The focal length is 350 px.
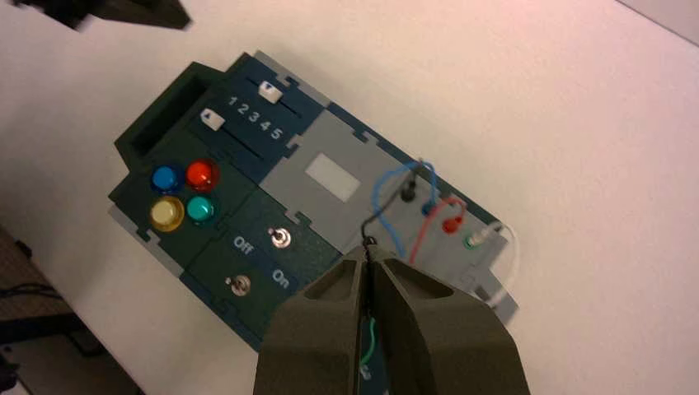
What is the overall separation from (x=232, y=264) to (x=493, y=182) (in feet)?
0.97

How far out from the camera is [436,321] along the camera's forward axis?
0.08 meters

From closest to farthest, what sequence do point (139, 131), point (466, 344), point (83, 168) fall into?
point (466, 344) < point (139, 131) < point (83, 168)

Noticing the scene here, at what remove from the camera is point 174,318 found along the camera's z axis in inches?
15.17

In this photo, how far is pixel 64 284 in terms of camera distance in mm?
403

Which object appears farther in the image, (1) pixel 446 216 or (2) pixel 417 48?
(2) pixel 417 48

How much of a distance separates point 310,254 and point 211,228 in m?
0.09

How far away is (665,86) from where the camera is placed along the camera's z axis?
42.1cm

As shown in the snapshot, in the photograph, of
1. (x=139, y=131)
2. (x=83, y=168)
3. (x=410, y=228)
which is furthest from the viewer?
(x=83, y=168)

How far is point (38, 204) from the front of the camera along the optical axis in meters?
0.43

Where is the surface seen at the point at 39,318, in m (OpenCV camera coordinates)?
(-0.487, 0.195, 0.550)

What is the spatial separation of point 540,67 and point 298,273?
387 millimetres

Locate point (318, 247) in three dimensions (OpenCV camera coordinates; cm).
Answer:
(-2.6, 4.6, 31.0)

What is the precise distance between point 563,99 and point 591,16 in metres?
0.13

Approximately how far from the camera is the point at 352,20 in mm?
467

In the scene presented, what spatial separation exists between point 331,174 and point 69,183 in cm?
34.9

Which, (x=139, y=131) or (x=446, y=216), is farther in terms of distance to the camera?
(x=139, y=131)

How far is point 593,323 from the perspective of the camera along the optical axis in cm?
36.1

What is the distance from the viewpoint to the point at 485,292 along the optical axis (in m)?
0.29

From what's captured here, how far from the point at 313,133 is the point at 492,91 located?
242 millimetres

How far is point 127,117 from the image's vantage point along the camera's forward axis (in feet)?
1.47

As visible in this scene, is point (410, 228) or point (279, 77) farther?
point (279, 77)

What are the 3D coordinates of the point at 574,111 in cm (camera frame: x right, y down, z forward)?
(27.3, -10.2, 41.9)
